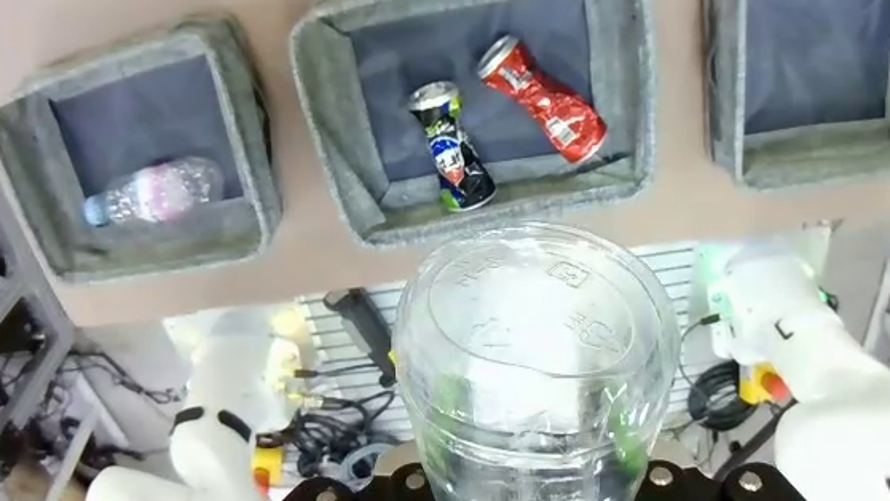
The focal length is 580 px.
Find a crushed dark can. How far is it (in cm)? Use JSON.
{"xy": [466, 185], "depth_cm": 51.8}
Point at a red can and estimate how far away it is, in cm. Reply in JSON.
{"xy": [573, 126], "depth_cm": 50.3}
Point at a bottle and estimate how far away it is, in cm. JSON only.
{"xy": [158, 193], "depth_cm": 49.6}
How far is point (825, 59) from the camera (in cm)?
51.6
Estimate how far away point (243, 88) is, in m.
0.46
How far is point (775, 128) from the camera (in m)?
0.56
